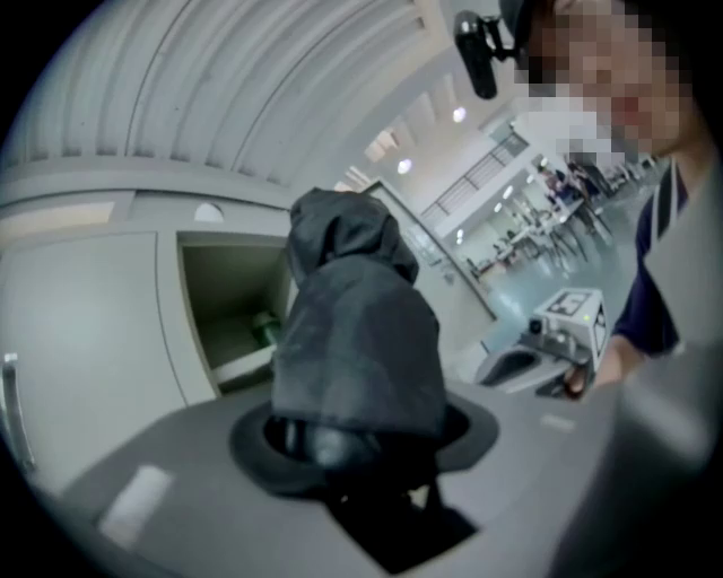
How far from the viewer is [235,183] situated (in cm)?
89.8

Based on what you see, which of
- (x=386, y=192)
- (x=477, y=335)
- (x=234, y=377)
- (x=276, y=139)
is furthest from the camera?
(x=276, y=139)

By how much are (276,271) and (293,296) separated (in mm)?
86

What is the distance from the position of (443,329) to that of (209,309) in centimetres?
57.2

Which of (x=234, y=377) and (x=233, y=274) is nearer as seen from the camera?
(x=234, y=377)

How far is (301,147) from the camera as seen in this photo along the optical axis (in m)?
1.061

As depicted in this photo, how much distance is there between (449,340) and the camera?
0.303m

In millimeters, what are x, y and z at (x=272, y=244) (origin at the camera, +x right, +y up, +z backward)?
(-203, 101, -350)

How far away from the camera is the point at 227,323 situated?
46.4 centimetres

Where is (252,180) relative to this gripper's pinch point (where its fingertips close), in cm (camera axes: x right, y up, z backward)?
(-85.2, 88.6, -92.1)

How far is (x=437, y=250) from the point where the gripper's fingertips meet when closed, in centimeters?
28.9

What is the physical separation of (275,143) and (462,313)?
151.3 cm

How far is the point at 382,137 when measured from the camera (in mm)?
3526

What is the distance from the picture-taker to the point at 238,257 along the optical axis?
12.24 inches

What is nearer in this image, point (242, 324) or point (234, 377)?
point (234, 377)

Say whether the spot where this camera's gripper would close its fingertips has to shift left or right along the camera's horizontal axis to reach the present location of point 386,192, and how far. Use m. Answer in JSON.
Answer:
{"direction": "right", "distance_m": 0.047}

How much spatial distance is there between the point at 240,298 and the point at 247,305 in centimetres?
6.6

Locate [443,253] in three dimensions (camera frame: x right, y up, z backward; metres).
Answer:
(0.161, 0.072, -0.320)

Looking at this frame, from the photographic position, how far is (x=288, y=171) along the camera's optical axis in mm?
1187

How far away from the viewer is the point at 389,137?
3.562 meters

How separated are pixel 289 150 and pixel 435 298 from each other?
148.2 centimetres

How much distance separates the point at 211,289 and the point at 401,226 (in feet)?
1.495

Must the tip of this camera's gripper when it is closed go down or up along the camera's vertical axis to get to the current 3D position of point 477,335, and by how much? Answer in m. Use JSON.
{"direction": "down", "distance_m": 0.038}

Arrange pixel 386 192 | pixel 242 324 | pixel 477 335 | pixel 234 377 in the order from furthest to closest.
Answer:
1. pixel 242 324
2. pixel 386 192
3. pixel 477 335
4. pixel 234 377

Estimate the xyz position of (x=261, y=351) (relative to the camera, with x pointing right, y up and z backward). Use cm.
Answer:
(-16.1, -10.0, -23.8)

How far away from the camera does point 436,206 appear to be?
17.452 feet

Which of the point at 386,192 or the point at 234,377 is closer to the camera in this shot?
the point at 234,377
